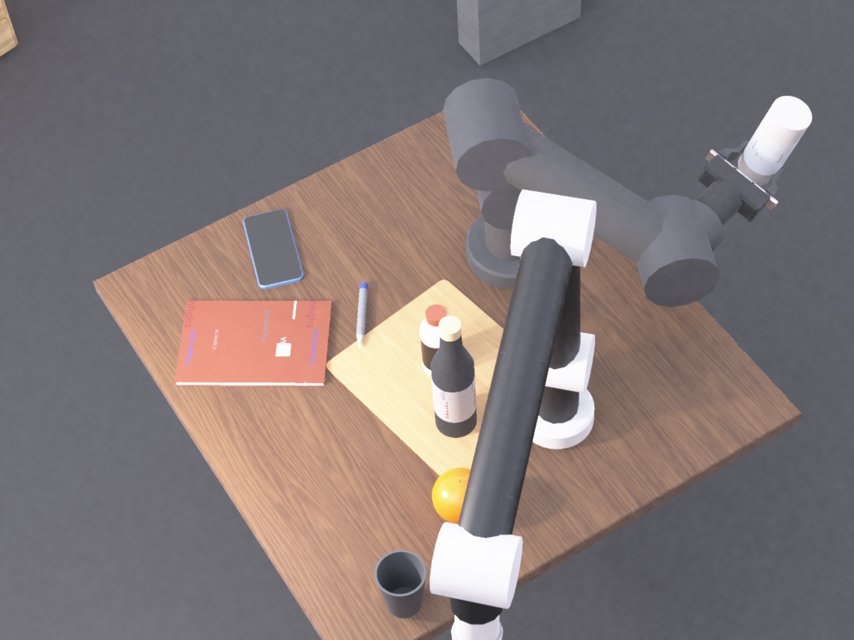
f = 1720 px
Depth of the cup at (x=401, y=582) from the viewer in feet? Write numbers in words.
Eight feet

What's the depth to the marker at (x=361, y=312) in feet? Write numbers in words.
Eight feet

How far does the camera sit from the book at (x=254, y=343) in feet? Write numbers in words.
Eight feet

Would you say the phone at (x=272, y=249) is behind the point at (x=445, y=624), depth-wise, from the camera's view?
Yes

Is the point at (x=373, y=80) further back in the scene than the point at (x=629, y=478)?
Yes

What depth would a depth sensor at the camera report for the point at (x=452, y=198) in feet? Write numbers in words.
Nine feet

